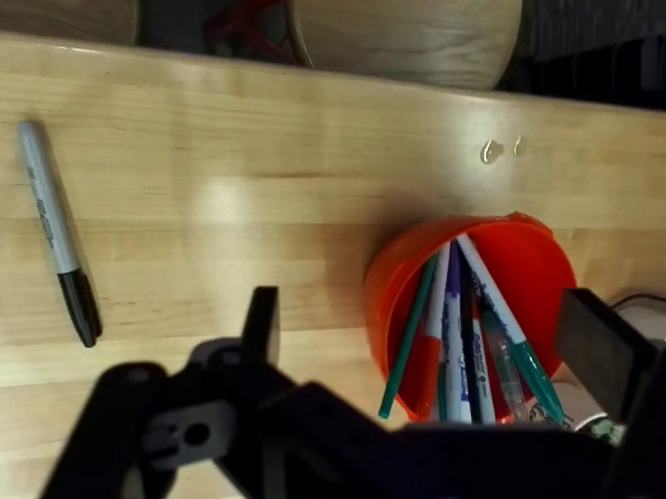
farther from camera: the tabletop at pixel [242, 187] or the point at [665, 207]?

The point at [665, 207].

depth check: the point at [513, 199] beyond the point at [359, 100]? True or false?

True.

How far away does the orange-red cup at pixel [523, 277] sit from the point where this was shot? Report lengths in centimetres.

36.4 cm.

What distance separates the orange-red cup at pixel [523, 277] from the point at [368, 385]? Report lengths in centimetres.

14.0 cm.

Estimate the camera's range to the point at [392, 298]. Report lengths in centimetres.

30.4 cm.

